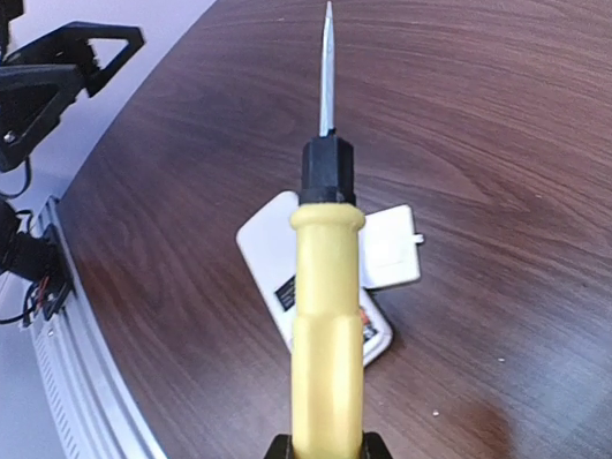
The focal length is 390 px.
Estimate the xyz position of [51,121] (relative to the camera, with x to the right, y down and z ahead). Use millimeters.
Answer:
(-151, -65, 193)

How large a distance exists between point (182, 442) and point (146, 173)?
31.1 centimetres

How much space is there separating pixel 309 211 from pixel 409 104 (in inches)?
8.62

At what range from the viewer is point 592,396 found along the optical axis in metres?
0.136

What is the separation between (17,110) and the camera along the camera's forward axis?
0.624ft

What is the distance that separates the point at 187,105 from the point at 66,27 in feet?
0.754

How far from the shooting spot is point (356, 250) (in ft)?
0.294

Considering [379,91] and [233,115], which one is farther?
[233,115]

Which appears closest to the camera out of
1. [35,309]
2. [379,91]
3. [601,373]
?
[601,373]

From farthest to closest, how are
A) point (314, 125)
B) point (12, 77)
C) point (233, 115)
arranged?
point (233, 115) → point (314, 125) → point (12, 77)

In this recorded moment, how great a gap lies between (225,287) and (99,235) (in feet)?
0.837

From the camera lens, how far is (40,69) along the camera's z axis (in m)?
0.175

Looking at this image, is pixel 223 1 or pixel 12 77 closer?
pixel 12 77

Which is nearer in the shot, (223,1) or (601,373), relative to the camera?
(601,373)

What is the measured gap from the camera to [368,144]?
277mm

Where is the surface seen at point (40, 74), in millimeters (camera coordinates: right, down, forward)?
(-150, -88, 175)

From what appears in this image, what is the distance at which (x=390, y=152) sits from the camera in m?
0.263

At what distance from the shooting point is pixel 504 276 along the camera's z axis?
18.7cm

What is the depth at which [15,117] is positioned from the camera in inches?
7.52

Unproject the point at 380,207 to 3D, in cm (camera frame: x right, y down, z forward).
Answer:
(4.8, -1.4, 24.8)

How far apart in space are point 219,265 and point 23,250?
343 mm

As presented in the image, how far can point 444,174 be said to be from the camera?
0.234 meters
